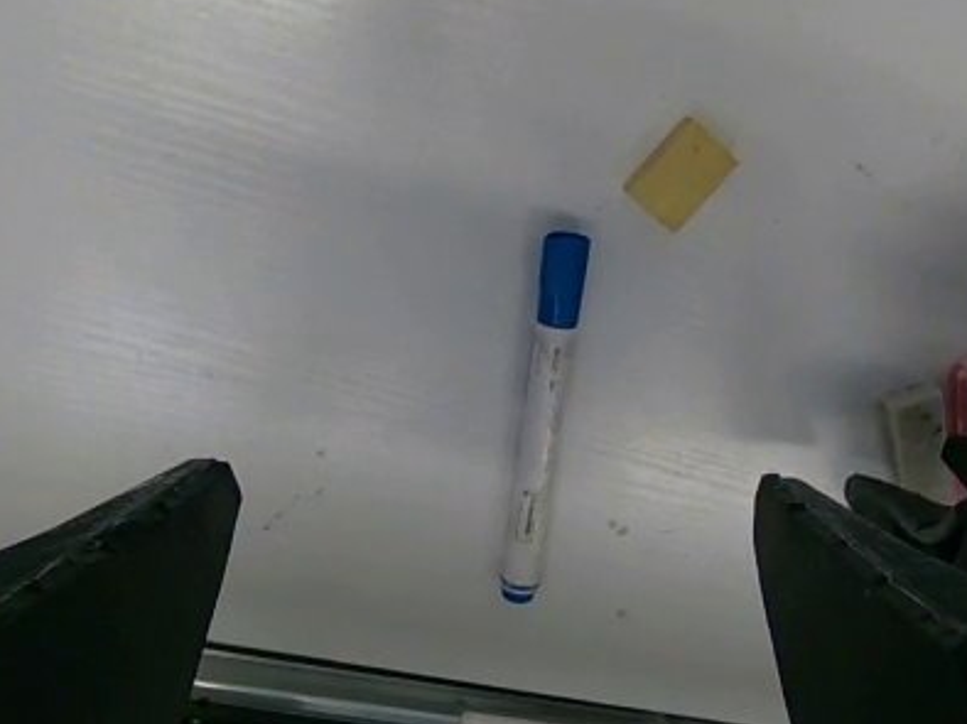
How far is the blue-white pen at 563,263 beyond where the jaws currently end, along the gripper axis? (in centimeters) 15 centimetres
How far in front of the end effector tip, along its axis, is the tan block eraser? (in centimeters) 18 centimetres
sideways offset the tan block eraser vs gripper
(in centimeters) right 6 centimetres
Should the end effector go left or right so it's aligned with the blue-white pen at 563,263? right
